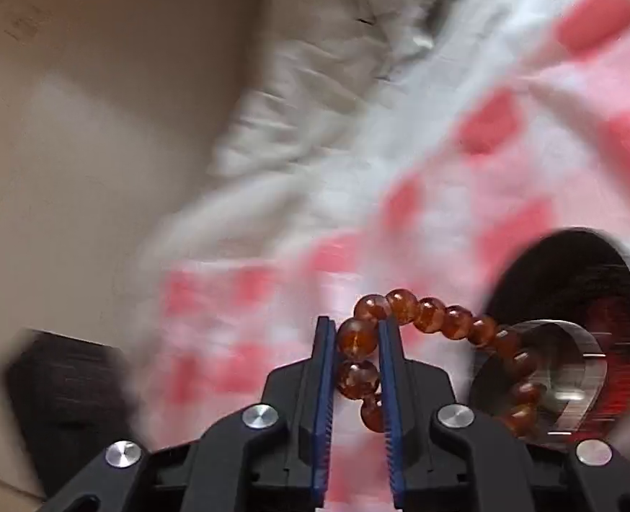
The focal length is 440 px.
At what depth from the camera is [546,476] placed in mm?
64

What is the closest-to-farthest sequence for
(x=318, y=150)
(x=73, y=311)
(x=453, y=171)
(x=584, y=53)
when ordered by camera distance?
1. (x=584, y=53)
2. (x=453, y=171)
3. (x=318, y=150)
4. (x=73, y=311)

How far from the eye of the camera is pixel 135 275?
57.1cm

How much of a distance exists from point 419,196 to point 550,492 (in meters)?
0.311

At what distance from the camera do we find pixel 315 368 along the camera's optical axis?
0.329ft

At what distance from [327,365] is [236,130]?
653 millimetres

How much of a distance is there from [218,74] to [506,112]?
84.9cm

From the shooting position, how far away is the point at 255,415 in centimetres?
8.2

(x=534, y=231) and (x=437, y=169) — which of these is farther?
(x=437, y=169)

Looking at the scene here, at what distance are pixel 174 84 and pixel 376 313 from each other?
956 mm

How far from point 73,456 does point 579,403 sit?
0.189m

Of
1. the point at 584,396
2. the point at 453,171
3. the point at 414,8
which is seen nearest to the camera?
the point at 584,396

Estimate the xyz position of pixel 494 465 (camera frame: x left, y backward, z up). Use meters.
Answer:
(-0.029, -0.064, -0.036)

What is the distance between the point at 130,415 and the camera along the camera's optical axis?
0.677 ft

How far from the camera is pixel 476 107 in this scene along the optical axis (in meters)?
0.305

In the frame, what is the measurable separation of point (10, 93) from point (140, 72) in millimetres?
327

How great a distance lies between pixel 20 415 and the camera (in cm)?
13.9

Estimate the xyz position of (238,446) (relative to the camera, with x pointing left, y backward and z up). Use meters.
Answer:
(0.014, -0.073, -0.034)

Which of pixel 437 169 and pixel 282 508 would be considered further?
pixel 437 169

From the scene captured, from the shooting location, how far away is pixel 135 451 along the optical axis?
71mm

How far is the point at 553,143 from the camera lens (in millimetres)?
226

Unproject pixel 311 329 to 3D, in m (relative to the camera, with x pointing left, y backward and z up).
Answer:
(0.004, -0.447, -0.075)

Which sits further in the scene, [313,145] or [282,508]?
[313,145]
